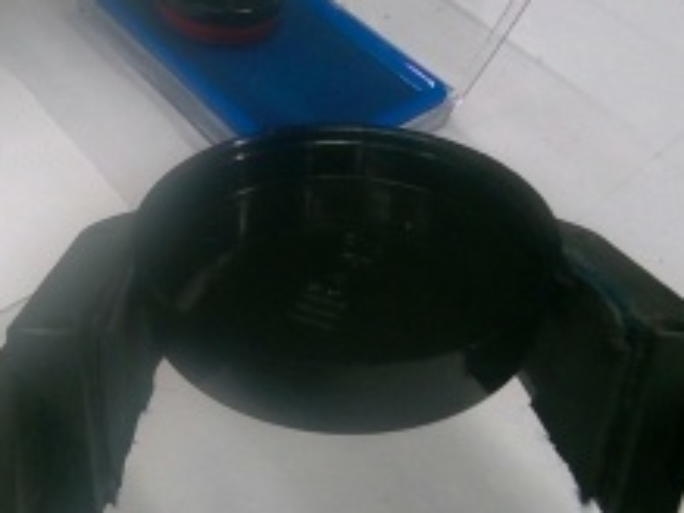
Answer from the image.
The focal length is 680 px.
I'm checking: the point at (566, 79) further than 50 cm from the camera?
No.
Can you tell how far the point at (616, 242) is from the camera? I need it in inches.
10.0 in.
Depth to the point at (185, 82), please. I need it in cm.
24.3 cm.
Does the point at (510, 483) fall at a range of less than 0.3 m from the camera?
Yes.
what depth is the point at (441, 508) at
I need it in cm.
18.0 cm.
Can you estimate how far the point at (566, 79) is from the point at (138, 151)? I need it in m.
0.195 m.
